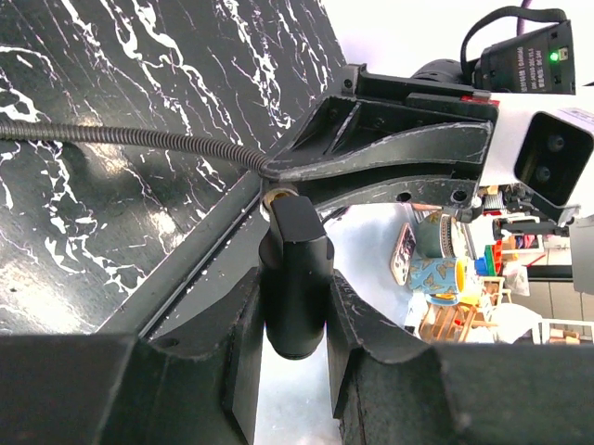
[request] From the camera's point of view, is the point at (164, 113) or the point at (286, 98) farther away?
A. the point at (164, 113) B. the point at (286, 98)
[reply] B
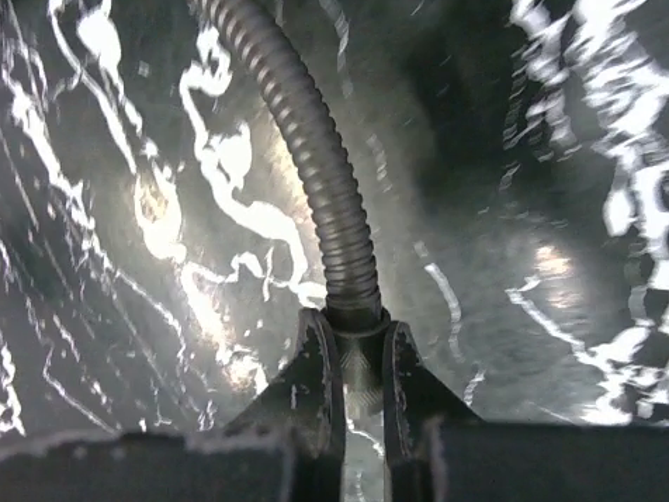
[request] From the camera's point of view, is the point at (121, 348) or the point at (315, 175) farther away?
A. the point at (121, 348) B. the point at (315, 175)
[reply] A
